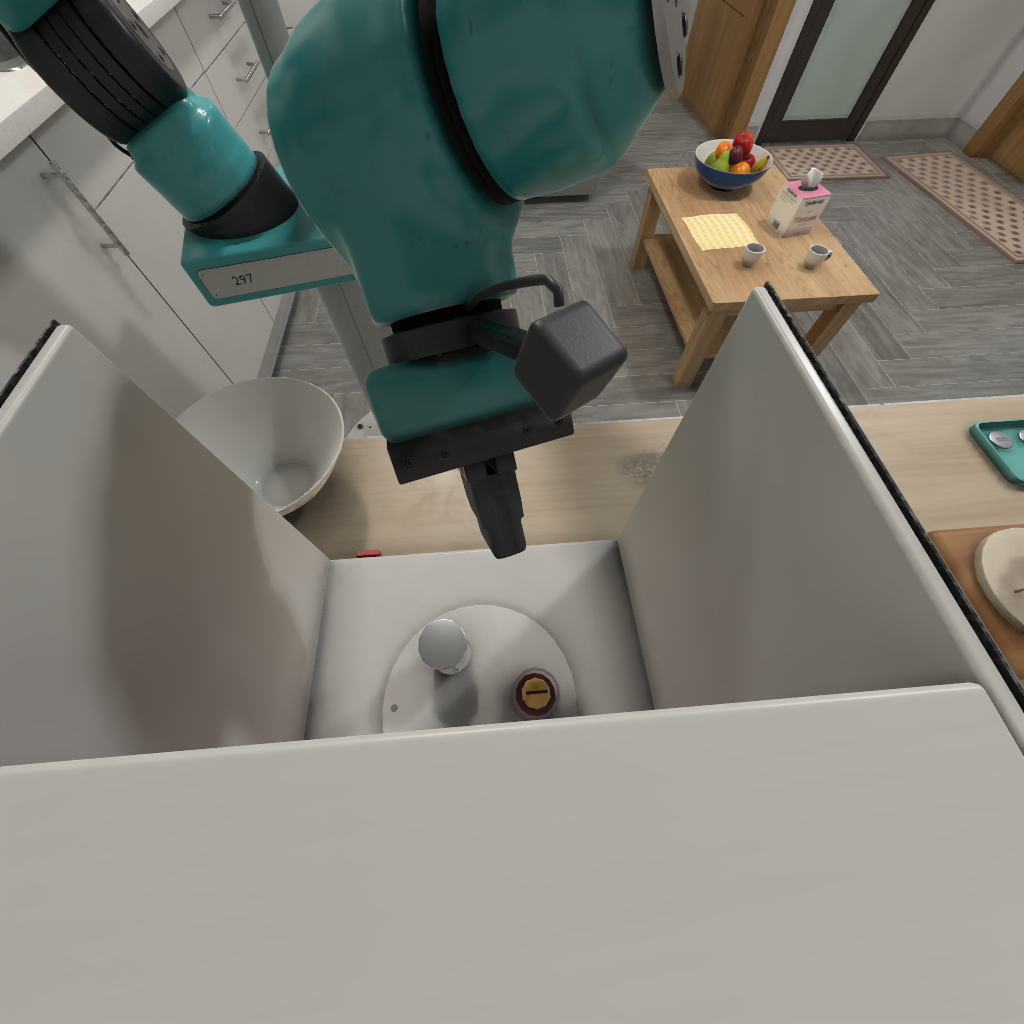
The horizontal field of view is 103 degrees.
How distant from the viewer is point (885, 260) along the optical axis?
6.613ft

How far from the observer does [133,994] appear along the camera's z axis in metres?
0.075

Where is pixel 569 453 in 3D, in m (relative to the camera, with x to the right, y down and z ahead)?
(0.072, -0.074, 0.505)

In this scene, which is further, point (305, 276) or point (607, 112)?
point (305, 276)

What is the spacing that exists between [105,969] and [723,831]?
124 millimetres

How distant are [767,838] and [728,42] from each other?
155.71 inches

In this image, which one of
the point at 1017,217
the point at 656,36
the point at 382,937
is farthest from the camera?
the point at 1017,217

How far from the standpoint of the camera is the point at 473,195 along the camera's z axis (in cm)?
15.2

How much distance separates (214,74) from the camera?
1.324 meters

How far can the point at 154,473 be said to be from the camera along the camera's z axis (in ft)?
0.659

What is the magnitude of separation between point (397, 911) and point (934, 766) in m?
0.121

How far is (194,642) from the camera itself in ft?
0.718

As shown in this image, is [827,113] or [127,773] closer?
[127,773]

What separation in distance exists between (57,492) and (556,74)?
228mm

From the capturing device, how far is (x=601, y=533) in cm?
45.2

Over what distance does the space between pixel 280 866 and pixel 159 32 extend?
195.0 centimetres

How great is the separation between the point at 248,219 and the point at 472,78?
2.452 ft

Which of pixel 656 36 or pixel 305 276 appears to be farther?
pixel 305 276

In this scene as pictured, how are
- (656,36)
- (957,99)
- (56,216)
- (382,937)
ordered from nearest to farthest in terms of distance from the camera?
(382,937), (656,36), (56,216), (957,99)

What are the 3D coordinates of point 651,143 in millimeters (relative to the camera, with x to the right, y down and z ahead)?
(923, -2437, 2650)

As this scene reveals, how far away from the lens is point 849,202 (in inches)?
89.83

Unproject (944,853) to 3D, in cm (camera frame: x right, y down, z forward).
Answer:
(9.0, 7.1, 8.4)

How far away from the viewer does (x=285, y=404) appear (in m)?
0.465
